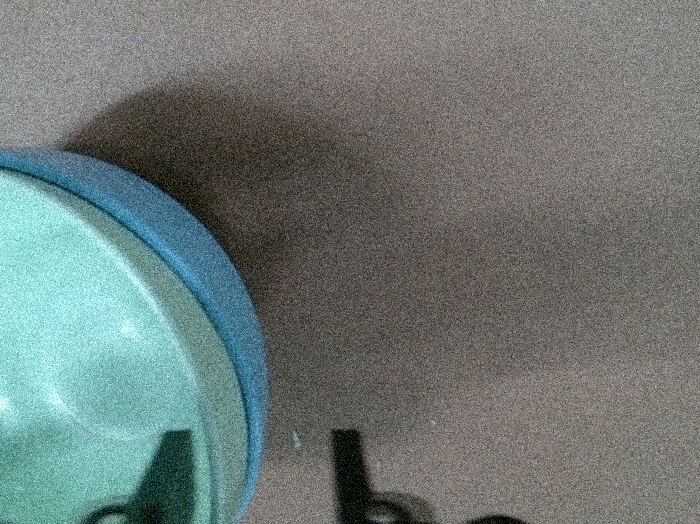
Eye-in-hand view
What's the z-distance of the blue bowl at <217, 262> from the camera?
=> 16.0 cm
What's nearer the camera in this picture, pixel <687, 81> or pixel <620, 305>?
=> pixel <687, 81>
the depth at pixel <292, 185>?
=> 18.6 cm
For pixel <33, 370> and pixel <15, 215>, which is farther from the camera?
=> pixel <33, 370>
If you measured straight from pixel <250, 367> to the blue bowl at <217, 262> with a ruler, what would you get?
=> 2.8 cm
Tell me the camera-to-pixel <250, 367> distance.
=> 15.4 cm
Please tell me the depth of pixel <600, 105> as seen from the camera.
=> 16.3 cm
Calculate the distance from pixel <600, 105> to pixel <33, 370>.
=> 18.7 cm
